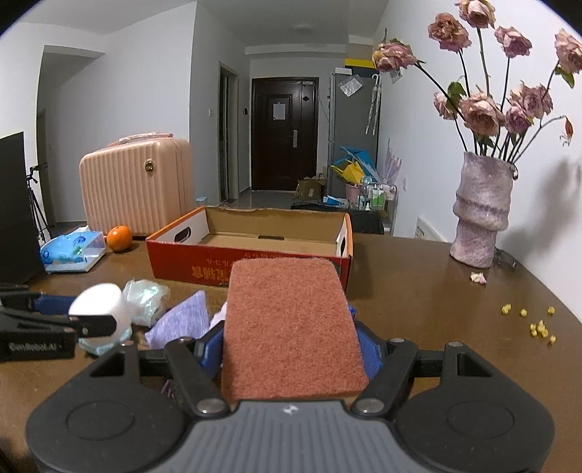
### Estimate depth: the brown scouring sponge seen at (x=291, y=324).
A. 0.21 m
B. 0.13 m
B

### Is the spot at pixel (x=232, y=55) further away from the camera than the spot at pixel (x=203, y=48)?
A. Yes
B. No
A

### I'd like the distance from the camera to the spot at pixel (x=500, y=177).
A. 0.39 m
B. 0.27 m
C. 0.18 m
A

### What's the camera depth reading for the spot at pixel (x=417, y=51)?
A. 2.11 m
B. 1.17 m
B

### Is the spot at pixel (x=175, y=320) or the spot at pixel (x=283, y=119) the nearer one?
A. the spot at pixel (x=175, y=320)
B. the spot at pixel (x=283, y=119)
A

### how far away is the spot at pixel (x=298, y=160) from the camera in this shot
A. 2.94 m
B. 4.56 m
B

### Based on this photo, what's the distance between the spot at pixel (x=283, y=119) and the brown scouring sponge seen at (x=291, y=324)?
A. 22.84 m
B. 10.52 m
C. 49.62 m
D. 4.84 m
D

